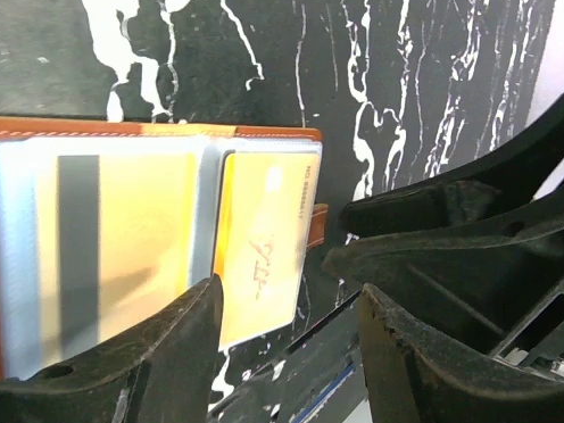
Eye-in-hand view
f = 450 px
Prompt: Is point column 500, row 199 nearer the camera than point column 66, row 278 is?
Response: No

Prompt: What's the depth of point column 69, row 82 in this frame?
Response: 130 mm

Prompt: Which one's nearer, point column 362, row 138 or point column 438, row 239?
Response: Point column 438, row 239

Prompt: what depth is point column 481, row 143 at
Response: 432 mm

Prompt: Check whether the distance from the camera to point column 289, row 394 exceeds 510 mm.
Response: No

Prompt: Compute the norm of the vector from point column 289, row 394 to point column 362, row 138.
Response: 169 mm

